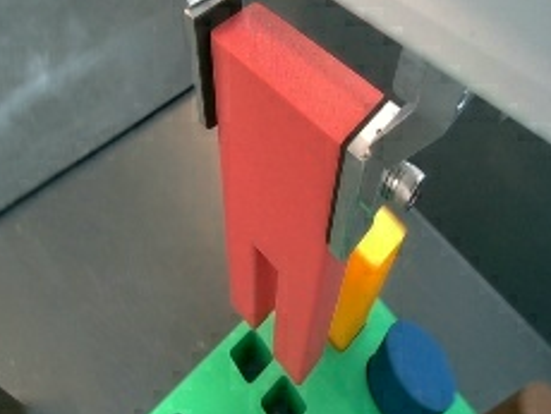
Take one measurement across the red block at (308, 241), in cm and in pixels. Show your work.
True span ~ 14.7 cm
Edge pixels: (292, 29), (317, 360)
Span in pixels = sqrt((317 - 292)**2 + (360 - 29)**2) = 332 px
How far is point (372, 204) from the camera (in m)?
0.116
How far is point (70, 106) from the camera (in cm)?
43.8
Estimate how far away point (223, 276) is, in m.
0.391
